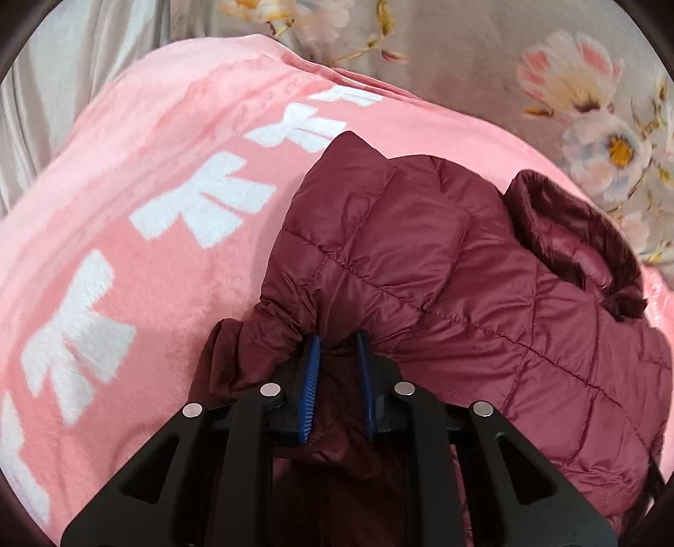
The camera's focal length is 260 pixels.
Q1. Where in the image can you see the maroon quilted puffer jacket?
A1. (x=442, y=261)

